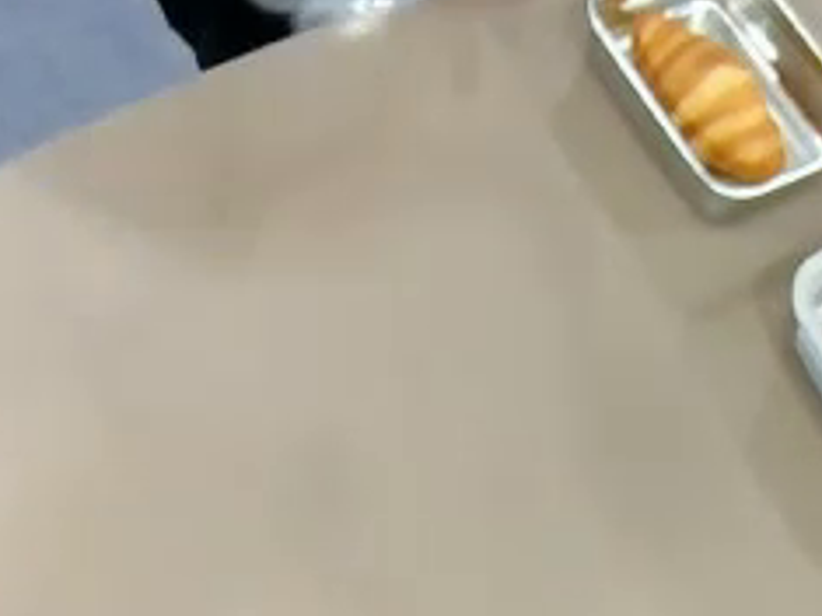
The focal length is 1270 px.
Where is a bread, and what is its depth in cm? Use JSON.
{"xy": [711, 92], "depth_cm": 79.4}
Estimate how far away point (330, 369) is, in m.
0.744
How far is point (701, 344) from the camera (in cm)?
78.4
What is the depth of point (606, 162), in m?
0.819
